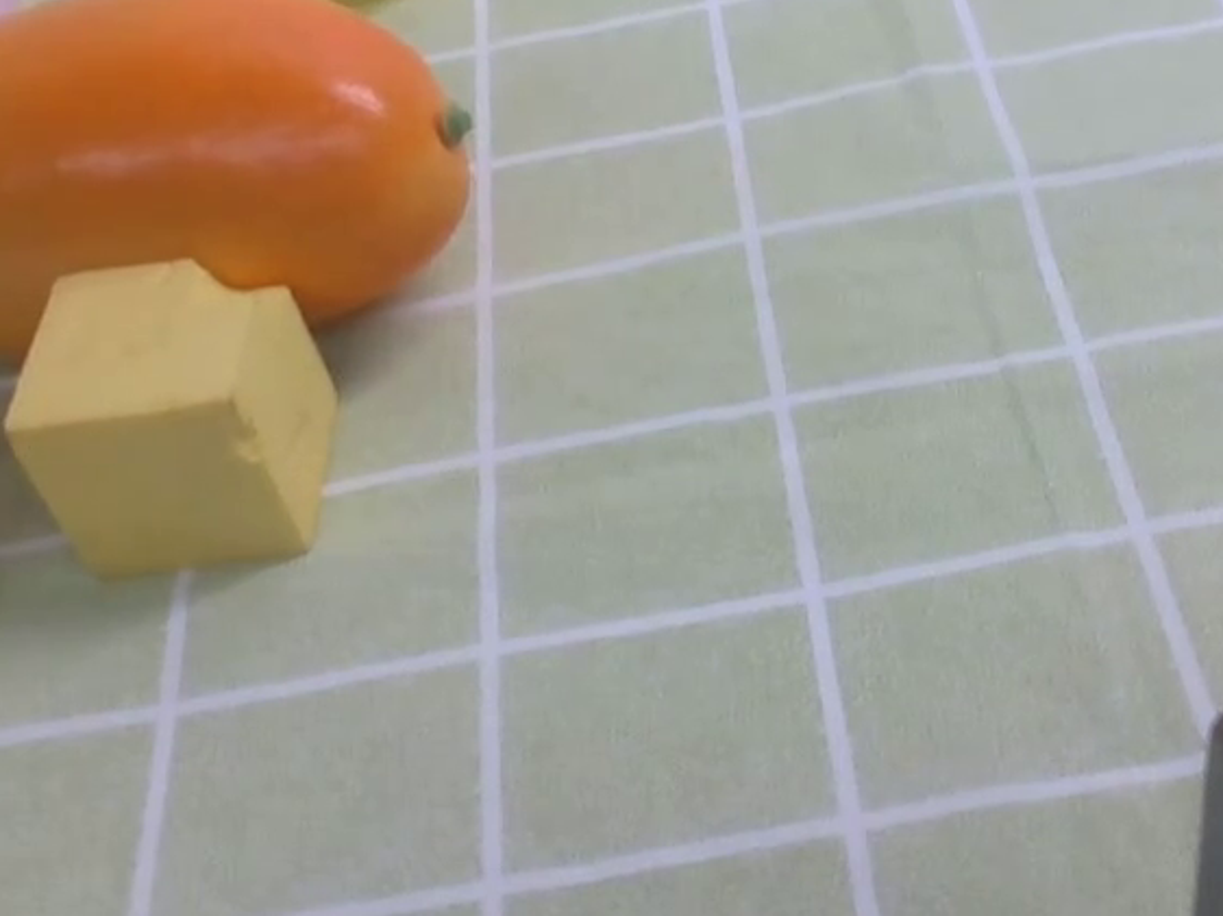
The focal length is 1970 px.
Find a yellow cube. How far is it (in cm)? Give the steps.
Pixel: (177, 392)
Edge pixels: (8, 436), (334, 397)
Apparent size = √((334 − 8)² + (436 − 397)²) = 328 px
True size ≈ 5.2 cm
Depth = focal length × true size ÷ apparent size = 1970 × 5.2 ÷ 328 = 31.2 cm
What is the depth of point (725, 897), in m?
0.263
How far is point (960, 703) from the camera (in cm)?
27.8
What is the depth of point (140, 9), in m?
0.337
